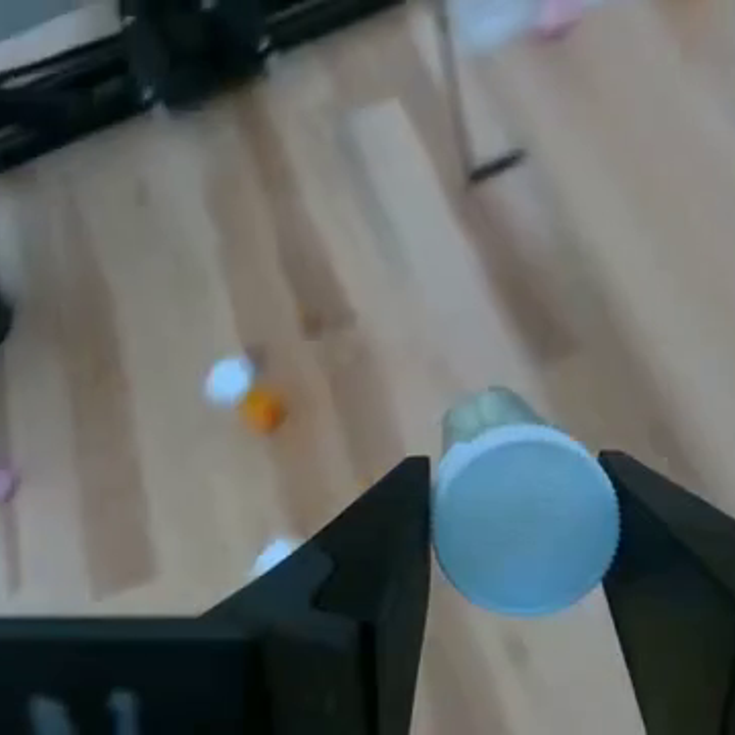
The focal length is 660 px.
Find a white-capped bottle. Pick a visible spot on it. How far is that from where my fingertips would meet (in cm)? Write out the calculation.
Where the fingertips would meet: pixel (514, 484), depth ≈ 10.9 cm
White-capped bottle: pixel (525, 515), depth ≈ 9.2 cm
Forward = object depth − fingertip depth = 9.2 − 10.9 = -1.7 cm
Right of the fingertips ≈ 0.0 cm
Down from the fingertips ≈ 0.1 cm
Distance = √(forward² + right² + down²) = √((-1.7)² + 0.0² + 0.1²) = 1.7 cm
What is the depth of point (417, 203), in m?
0.490
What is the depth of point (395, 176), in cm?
50.3
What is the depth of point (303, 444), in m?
0.426
